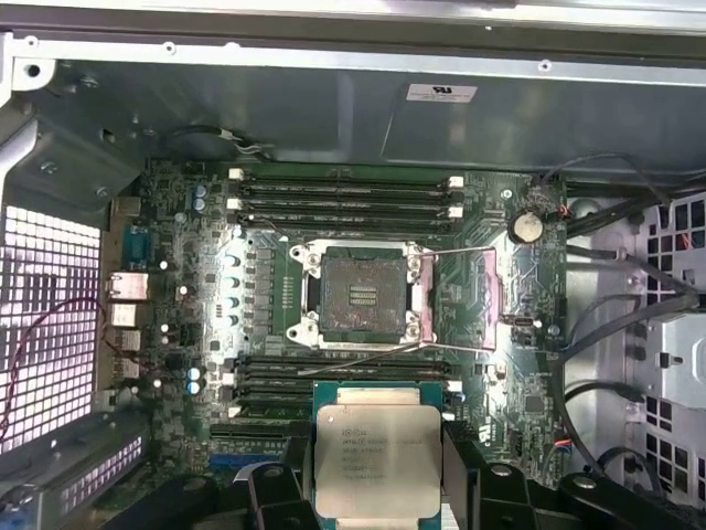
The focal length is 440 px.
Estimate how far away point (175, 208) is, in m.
0.307
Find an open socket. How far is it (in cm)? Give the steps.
Position in the image: (360, 295)
Edge pixels: (302, 293), (428, 297)
Size in the image = √((428 - 302)² + (297 - 293)²) = 126 px
Real size ≈ 8.6 cm
Distance = focal length · real size / size in the image = 440 · 8.6 / 126 = 30.0 cm
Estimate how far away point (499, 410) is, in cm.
30.4
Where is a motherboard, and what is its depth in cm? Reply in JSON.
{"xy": [530, 410], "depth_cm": 30.4}
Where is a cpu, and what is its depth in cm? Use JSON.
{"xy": [376, 458], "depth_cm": 14.4}
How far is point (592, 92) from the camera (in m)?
0.176
